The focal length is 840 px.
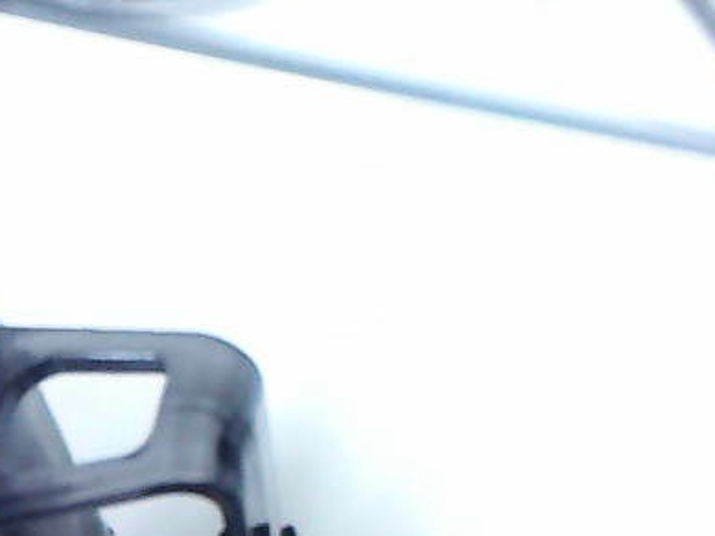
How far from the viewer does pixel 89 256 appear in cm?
24.3

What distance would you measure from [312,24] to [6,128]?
0.11 meters

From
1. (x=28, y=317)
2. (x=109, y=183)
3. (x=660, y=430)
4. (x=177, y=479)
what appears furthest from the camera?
(x=109, y=183)

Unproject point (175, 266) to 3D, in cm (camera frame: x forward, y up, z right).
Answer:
(24.0, 0.1, -5.2)

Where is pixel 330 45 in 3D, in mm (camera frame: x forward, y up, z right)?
(293, 79, -9)

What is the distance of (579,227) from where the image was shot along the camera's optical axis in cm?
24.4

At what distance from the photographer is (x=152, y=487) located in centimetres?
8.1

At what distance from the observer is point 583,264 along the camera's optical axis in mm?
237

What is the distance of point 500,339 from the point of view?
0.22 metres

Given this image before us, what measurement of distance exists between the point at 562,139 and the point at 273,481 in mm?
139

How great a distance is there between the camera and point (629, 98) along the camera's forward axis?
0.896ft

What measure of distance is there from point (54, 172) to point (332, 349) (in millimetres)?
111

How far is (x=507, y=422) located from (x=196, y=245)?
0.10 m

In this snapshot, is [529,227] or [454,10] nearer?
[529,227]

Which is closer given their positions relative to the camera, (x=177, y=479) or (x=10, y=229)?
(x=177, y=479)

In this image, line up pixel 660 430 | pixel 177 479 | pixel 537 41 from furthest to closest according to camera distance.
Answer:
pixel 537 41
pixel 660 430
pixel 177 479

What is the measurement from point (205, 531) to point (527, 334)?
95 mm

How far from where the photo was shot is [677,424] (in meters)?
0.21

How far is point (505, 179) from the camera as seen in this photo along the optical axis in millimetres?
256

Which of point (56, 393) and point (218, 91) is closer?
point (56, 393)

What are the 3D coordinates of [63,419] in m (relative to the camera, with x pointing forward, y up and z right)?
(0.213, -0.038, -0.074)

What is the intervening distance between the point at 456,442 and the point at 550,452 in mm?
22

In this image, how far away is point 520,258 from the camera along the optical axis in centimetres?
23.8
